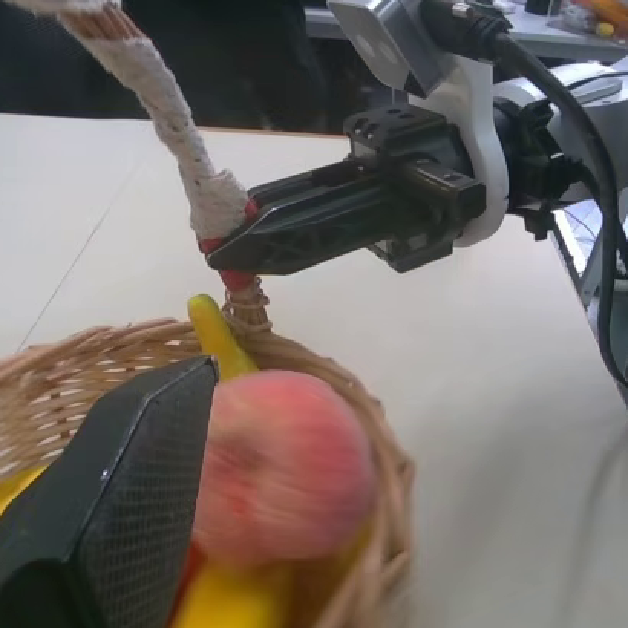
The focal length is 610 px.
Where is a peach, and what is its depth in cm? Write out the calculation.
Location: (279, 464)
Endpoints: (276, 559), (306, 373)
Apparent span = sqrt((306 - 276)^2 + (559 - 373)^2) = 188 px
True span: about 5.9 cm
Depth = focal length * true span / apparent span = 610 * 5.9 / 188 = 19.1 cm
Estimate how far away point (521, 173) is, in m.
0.249
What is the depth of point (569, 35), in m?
1.077
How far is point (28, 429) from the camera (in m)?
0.268
